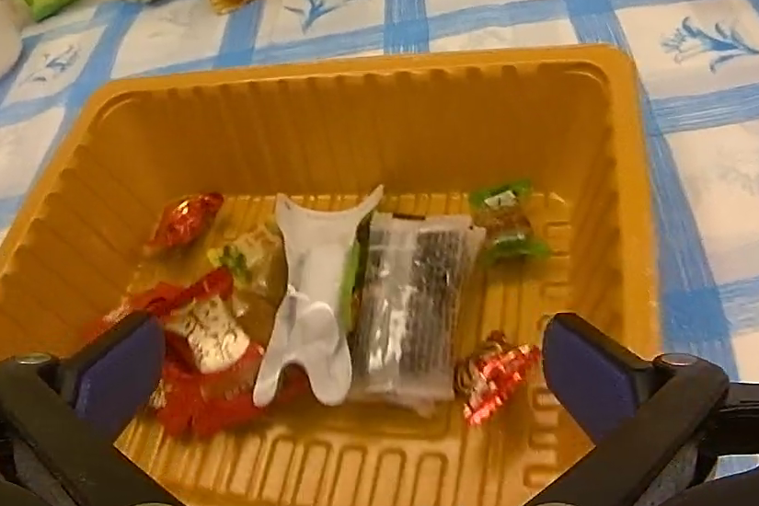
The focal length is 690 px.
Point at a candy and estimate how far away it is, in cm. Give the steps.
Location: (495, 370)
Edges: (462, 401), (523, 344)
Size in the image = √((523 − 462)² + (401 − 344)²) = 83 px
True size ≈ 2.9 cm
Distance = focal length × true size ÷ size in the image = 690 × 2.9 ÷ 83 = 24.1 cm
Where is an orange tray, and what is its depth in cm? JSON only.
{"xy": [434, 129], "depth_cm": 31.2}
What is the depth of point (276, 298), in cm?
29.2
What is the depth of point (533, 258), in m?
0.291
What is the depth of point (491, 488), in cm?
22.8
